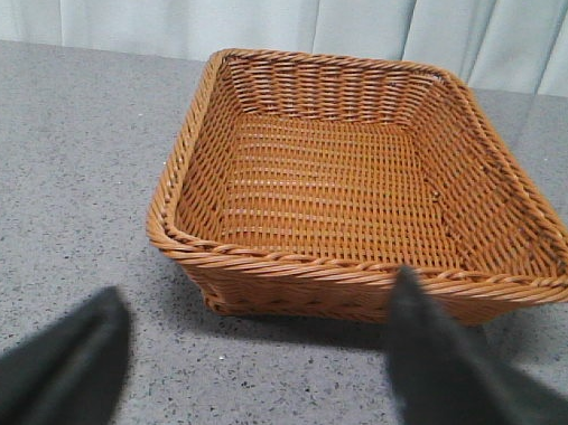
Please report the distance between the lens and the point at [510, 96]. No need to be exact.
28 in

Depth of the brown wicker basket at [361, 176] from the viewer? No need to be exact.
18 in

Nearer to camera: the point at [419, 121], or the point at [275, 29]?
the point at [419, 121]

